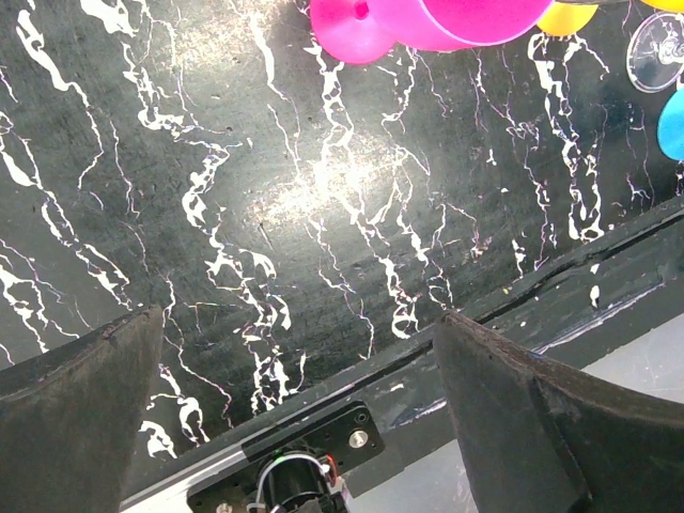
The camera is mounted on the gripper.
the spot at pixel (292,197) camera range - 15.0 inches
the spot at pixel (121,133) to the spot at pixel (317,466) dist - 13.7 inches
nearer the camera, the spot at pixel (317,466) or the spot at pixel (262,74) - The spot at pixel (262,74)
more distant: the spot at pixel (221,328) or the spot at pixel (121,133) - The spot at pixel (221,328)
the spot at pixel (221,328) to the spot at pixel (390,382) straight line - 7.3 inches
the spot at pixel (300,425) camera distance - 17.8 inches
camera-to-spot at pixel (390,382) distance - 18.8 inches
